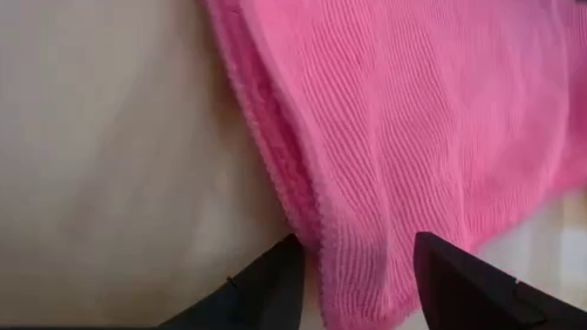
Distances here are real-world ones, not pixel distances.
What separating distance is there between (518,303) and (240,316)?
0.05 meters

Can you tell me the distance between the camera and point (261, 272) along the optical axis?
0.08 m

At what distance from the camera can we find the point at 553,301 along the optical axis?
0.203 ft

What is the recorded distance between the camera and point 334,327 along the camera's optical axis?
100 mm

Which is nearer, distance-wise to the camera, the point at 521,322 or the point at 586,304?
the point at 521,322

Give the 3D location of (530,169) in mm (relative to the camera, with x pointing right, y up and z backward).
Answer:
(117, -2, -179)

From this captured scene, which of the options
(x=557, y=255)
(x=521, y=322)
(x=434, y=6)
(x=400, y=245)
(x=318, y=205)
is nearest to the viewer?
(x=521, y=322)

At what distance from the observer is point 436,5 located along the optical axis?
15.5 cm

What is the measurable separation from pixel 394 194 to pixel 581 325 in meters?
0.07

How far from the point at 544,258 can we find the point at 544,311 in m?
0.18

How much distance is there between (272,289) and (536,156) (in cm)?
17.4

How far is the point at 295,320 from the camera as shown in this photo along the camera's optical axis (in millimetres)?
87

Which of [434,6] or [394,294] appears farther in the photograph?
[434,6]

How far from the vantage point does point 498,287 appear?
0.07 meters

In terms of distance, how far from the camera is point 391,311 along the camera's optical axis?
11.0 cm

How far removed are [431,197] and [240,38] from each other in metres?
0.08

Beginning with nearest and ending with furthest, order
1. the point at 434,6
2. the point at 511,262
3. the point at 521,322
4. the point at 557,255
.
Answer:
1. the point at 521,322
2. the point at 434,6
3. the point at 511,262
4. the point at 557,255

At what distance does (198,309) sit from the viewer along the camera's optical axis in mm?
63

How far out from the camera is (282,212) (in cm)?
10.8

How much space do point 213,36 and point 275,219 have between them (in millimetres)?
51

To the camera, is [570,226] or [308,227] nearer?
[308,227]

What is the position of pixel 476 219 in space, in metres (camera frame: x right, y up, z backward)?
(0.076, -0.023, -0.151)

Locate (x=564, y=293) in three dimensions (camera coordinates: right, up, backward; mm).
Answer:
(168, -80, -219)
